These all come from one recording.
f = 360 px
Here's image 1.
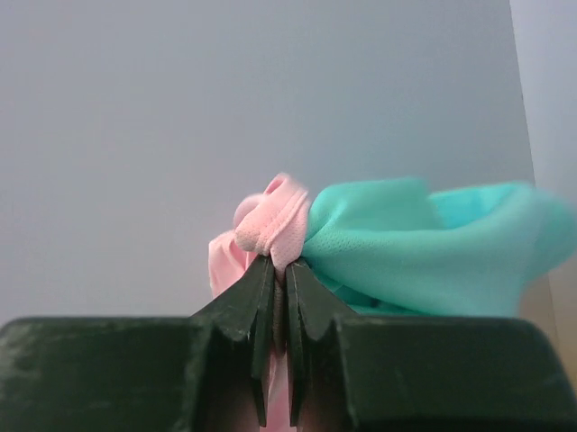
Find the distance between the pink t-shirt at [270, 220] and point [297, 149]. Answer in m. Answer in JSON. {"answer_m": 0.237}
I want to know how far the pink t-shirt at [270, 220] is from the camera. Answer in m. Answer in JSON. {"answer_m": 0.141}
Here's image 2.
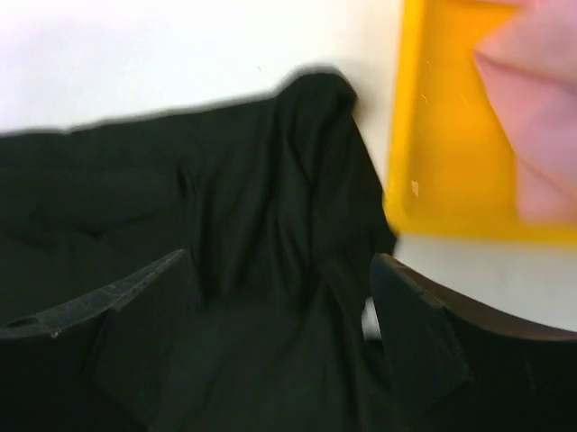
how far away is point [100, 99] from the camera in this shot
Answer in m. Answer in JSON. {"answer_m": 0.347}
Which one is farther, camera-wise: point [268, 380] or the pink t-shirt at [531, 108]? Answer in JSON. {"answer": "point [268, 380]"}
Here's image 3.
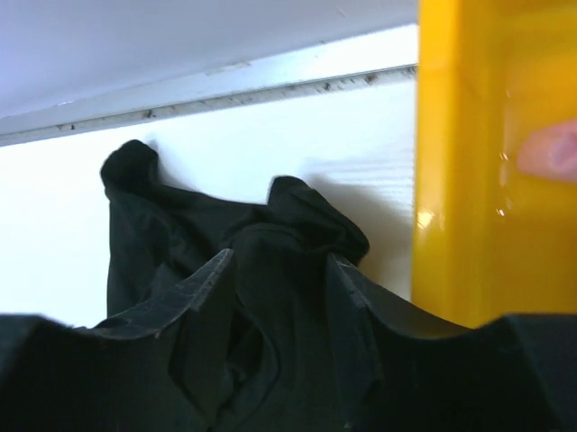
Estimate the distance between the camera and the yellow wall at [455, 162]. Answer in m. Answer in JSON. {"answer_m": 0.111}
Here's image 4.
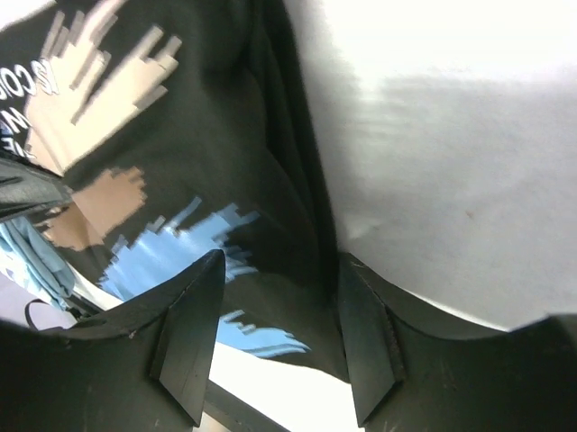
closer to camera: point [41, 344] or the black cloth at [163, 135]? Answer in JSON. {"answer": "point [41, 344]"}
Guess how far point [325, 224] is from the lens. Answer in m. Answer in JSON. {"answer_m": 0.140}
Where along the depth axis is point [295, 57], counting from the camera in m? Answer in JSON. {"answer_m": 0.109}
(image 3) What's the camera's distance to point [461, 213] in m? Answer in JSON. {"answer_m": 0.119}
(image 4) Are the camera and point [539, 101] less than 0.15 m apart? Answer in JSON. {"answer": true}
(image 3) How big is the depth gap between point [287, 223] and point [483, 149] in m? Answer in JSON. {"answer_m": 0.051}
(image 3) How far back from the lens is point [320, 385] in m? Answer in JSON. {"answer_m": 0.179}
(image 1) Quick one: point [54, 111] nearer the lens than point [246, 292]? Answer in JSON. {"answer": false}
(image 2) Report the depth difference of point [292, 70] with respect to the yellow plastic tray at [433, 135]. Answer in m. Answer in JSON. {"answer_m": 0.038}
